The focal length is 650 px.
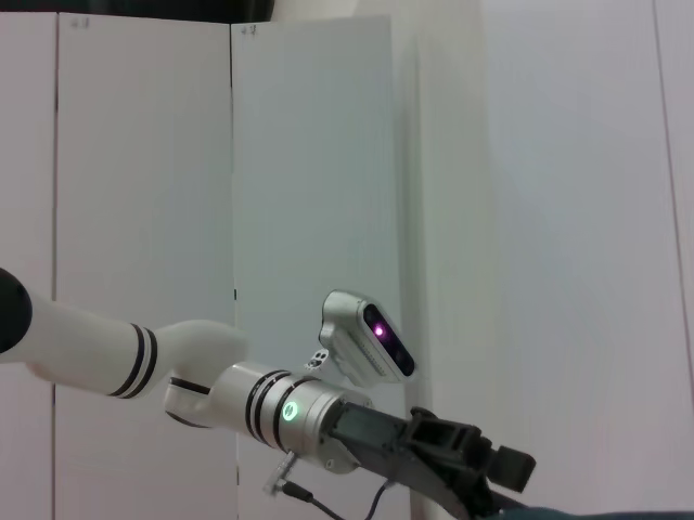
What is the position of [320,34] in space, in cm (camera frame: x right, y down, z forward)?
(-8.6, -57.7, 166.8)

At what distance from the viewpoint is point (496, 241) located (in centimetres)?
109.4

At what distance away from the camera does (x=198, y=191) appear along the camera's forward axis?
1625 millimetres

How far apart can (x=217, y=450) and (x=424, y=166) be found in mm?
823

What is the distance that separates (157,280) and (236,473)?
49.6 cm

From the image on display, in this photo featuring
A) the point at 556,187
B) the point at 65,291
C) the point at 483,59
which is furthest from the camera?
the point at 65,291

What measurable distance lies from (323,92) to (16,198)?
0.771 meters

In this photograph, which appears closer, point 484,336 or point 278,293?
point 484,336

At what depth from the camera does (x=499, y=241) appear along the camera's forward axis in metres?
1.078

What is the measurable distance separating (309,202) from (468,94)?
52.4 centimetres

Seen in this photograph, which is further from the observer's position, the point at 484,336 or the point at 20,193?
the point at 20,193

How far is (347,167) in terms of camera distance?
162.2 cm

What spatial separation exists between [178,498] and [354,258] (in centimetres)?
68.9

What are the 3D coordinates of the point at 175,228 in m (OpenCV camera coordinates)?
(-0.437, -0.083, 1.607)

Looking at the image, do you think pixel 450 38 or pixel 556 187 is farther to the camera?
pixel 450 38

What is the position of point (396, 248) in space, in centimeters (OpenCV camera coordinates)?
(10.2, -3.3, 159.2)

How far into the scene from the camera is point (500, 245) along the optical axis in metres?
1.071

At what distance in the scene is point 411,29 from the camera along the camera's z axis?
1635 millimetres

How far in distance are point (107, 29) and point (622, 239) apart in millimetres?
1396

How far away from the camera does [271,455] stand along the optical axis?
155.7 cm

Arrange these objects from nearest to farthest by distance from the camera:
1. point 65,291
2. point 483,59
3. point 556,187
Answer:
point 556,187 → point 483,59 → point 65,291

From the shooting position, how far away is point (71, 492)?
148.5 cm

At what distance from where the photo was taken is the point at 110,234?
1580 mm
